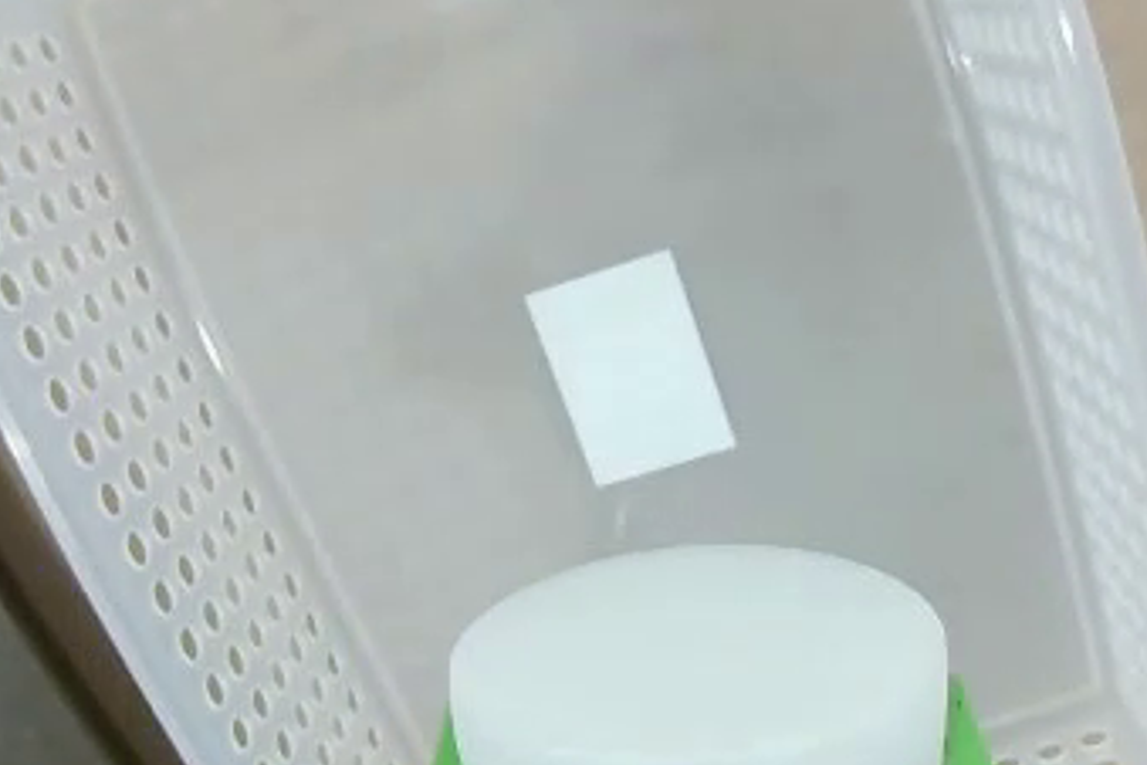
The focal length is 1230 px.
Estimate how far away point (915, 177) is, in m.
0.27
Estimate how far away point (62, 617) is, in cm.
30.7
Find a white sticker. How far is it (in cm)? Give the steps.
Position in the image: (631, 370)
Edge pixels: (597, 271), (663, 470)
Size in pixels = sqrt((663 - 597)**2 + (470 - 271)**2) = 210 px
True size ~ 5.0 cm
Distance from the camera = focal length * true size / size in pixels = 1230 * 5.0 / 210 = 29.3 cm
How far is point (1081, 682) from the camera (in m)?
0.31
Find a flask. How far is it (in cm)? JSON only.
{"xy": [685, 702], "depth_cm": 12.1}
